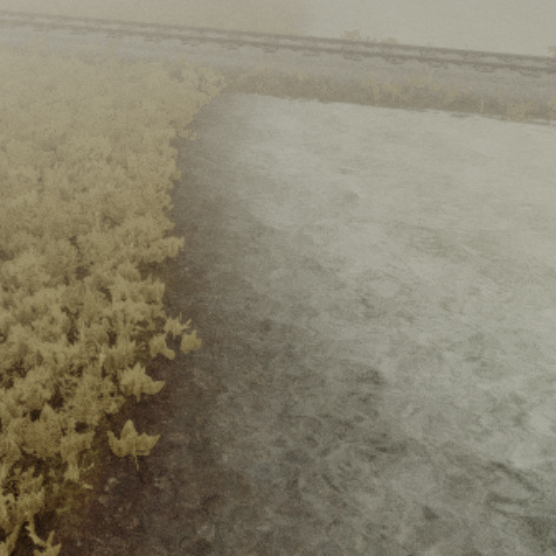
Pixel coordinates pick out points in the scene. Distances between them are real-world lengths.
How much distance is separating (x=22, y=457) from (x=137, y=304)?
2.25 metres

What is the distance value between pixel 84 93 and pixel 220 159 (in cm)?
486

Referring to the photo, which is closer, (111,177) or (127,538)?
(127,538)

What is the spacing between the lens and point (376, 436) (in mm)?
6744

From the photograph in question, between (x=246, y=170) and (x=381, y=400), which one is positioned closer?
(x=381, y=400)

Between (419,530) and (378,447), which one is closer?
(419,530)

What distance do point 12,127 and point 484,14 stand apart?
32.3 metres

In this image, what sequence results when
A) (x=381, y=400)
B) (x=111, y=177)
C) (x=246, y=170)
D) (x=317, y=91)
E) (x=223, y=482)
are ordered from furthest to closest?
(x=317, y=91), (x=246, y=170), (x=111, y=177), (x=381, y=400), (x=223, y=482)

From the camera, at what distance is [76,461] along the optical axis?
5585mm

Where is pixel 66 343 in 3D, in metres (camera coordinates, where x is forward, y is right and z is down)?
(6.42, -2.66, 0.82)

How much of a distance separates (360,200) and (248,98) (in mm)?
6277

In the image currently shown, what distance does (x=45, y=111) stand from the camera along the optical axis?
12.2 metres

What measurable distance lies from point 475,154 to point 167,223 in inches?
376

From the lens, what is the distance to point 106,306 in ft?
23.4

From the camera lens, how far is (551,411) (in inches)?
302

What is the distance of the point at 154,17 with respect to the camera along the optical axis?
841 inches

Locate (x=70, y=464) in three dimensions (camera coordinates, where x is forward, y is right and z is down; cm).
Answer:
(547, -218, 191)

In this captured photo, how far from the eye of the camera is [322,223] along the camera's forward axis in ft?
34.3

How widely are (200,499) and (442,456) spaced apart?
9.34ft

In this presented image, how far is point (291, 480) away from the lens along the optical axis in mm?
6044

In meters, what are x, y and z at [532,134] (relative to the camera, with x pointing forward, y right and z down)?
(16.60, 7.26, -4.34)

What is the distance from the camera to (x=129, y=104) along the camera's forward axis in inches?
520

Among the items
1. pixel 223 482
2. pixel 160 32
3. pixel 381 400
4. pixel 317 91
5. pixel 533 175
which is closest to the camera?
pixel 223 482
